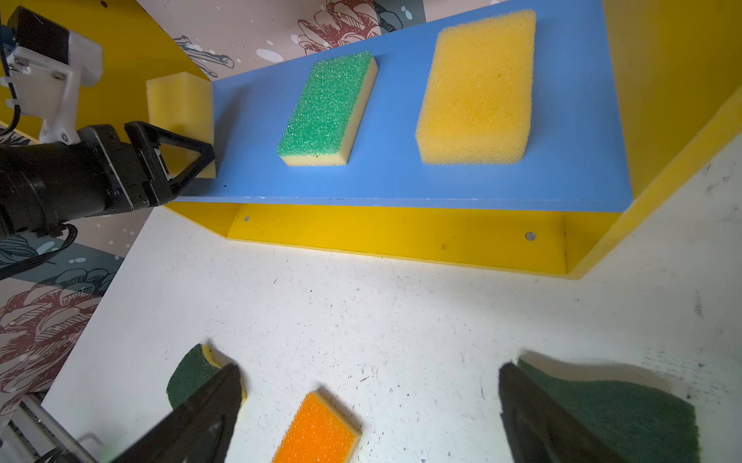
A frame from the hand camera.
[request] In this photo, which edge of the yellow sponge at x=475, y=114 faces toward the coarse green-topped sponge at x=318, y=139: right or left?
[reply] Left
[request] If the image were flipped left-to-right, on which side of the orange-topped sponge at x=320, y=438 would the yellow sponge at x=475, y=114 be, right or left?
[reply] Left
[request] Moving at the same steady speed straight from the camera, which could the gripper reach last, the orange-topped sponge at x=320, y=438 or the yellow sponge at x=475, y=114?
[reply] The orange-topped sponge
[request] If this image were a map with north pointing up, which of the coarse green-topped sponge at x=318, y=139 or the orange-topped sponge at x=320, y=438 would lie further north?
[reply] The coarse green-topped sponge
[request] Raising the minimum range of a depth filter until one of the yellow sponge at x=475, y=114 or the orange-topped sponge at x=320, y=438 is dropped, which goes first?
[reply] The yellow sponge
